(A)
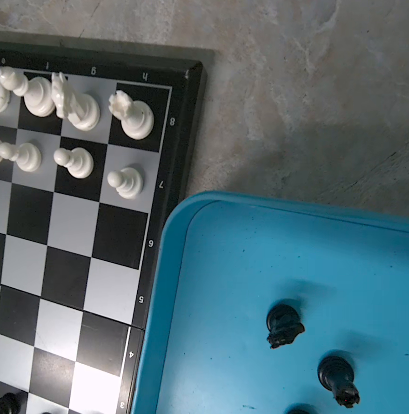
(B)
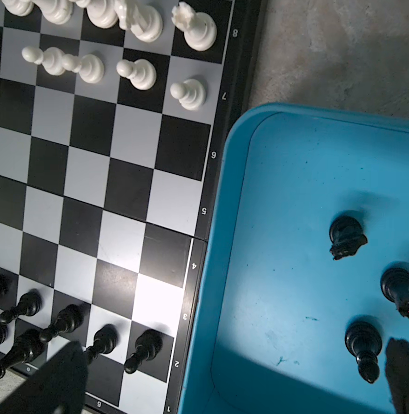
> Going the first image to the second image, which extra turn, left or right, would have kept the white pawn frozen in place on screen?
right
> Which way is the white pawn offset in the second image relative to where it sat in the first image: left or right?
right
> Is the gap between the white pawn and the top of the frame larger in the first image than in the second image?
yes
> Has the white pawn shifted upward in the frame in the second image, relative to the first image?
yes
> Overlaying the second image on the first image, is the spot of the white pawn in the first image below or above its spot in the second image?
below
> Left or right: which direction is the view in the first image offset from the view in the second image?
right
